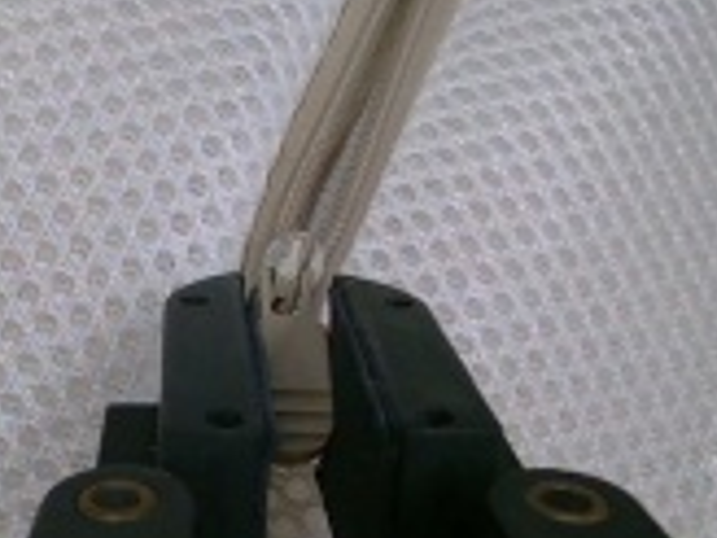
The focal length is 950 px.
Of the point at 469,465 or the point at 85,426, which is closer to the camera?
the point at 469,465

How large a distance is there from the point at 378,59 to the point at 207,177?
0.037 m

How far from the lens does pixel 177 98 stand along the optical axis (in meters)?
0.132

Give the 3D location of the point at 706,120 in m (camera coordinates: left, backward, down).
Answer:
(-0.054, -0.162, -0.023)

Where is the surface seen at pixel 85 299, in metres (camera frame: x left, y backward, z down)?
(0.035, -0.119, 0.004)

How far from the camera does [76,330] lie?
0.386ft

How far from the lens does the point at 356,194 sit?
13.0cm

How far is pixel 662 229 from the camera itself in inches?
6.00

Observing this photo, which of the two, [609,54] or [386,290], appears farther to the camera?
[609,54]

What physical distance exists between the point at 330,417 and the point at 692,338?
0.071 m

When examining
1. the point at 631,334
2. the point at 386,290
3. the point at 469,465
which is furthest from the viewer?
the point at 631,334

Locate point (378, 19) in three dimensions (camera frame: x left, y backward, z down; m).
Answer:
(-0.002, -0.148, -0.037)

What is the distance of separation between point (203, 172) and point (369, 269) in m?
0.025

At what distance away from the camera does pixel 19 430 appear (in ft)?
0.364

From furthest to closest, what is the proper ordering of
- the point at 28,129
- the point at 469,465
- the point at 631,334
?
the point at 631,334 → the point at 28,129 → the point at 469,465

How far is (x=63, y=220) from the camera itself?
12.2 centimetres

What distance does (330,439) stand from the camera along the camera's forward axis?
9.8 cm

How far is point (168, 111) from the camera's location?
0.131 metres

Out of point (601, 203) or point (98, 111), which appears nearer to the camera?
point (98, 111)

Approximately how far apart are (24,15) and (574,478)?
0.318ft

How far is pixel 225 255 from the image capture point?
118 millimetres

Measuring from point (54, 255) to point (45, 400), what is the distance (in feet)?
0.063
